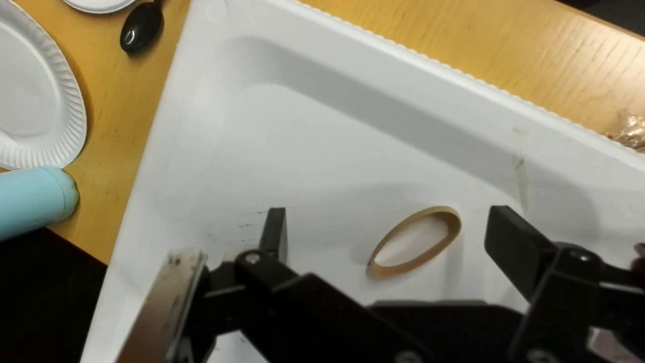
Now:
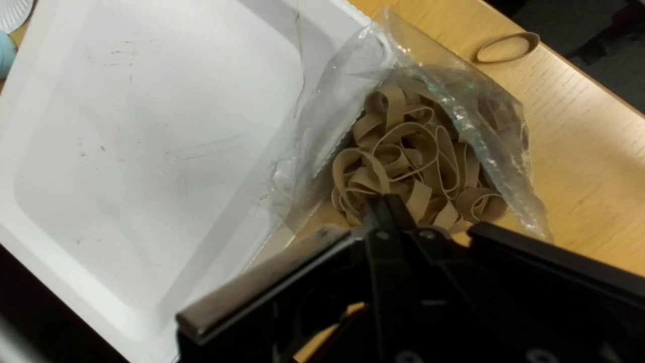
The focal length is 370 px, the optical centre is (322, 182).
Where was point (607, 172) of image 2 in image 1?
out of view
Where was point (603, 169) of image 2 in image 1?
out of view
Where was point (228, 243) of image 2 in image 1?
out of view
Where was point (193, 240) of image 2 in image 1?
out of view
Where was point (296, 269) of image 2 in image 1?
on the gripper
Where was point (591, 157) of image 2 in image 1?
out of view
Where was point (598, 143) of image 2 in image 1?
out of view
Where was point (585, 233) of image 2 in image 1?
out of view
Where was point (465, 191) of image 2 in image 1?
out of view
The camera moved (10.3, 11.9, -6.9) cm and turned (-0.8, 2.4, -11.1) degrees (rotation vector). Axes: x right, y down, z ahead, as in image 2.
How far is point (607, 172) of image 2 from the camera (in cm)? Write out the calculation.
Same point in image 1: out of view, so can't triangulate
Estimated depth ≈ 36.6 cm
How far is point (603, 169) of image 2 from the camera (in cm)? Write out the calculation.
Same point in image 1: out of view, so can't triangulate
Estimated depth ≈ 36.7 cm
